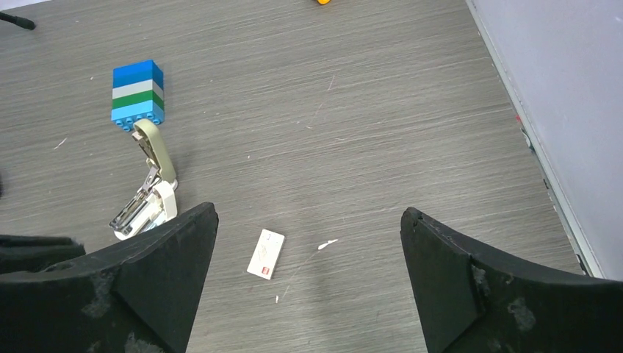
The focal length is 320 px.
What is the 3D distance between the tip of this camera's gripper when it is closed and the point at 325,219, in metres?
0.26

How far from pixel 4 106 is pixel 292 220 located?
20.95 inches

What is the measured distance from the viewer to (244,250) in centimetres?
40.7

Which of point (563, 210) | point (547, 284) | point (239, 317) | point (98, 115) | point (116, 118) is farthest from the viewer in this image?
point (98, 115)

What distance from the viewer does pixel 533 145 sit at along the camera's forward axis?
0.44 meters

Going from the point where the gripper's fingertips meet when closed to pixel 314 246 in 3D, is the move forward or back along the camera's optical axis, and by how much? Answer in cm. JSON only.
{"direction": "forward", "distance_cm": 24.9}

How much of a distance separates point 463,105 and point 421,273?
0.39 meters

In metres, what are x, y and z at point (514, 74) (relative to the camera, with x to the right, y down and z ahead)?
(0.301, -0.154, 0.470)

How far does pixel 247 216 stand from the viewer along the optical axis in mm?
421

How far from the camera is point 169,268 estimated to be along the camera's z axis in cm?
10.1

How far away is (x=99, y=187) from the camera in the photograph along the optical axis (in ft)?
1.50

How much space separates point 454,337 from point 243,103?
1.463ft

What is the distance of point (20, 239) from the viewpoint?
279mm

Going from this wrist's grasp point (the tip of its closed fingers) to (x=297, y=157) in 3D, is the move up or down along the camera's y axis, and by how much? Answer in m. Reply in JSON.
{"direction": "up", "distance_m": 0.046}

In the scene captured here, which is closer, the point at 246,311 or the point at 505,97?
the point at 246,311

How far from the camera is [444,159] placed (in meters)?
0.42

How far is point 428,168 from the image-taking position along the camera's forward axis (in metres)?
0.42

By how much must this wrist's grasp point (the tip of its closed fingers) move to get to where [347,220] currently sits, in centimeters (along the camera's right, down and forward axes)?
(4.6, 3.7, 25.7)

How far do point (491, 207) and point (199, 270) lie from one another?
37.7 cm

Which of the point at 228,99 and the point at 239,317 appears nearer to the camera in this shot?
the point at 239,317

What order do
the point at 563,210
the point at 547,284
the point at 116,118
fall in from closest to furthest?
the point at 547,284 < the point at 563,210 < the point at 116,118

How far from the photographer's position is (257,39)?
52.1 cm

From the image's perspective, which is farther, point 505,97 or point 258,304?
point 505,97

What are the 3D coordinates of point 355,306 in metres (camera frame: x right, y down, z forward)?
(0.050, 0.151, 0.371)

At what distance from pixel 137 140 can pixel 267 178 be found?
0.16m

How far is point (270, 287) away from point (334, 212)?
0.12 m

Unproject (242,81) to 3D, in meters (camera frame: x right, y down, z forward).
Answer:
(-0.110, -0.149, 0.495)
